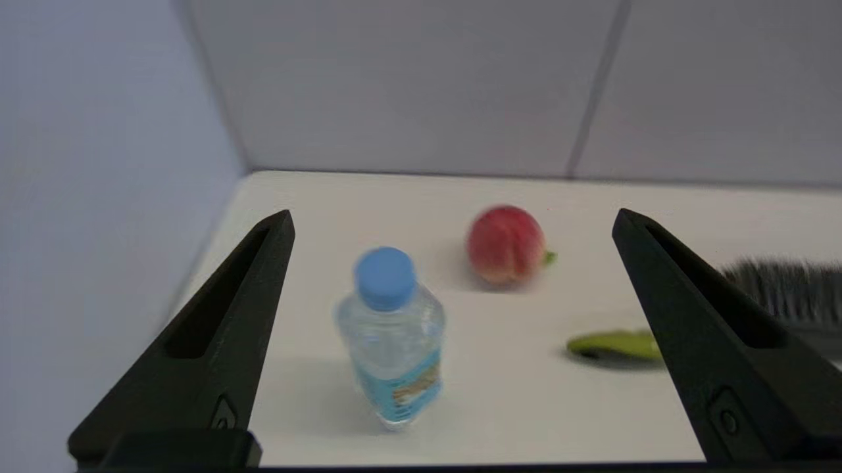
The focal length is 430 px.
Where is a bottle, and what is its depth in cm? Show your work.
Pixel: (390, 316)
Edge pixels: (349, 353), (444, 318)
Apparent size = sqrt((444 - 349)^2 + (353 - 318)^2) = 101 px
Actual size: about 6.1 cm
Depth = focal length * actual size / apparent size = 430 * 6.1 / 101 = 26.0 cm
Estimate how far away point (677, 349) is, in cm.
9.1
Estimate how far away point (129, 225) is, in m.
0.349
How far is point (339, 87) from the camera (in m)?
0.452
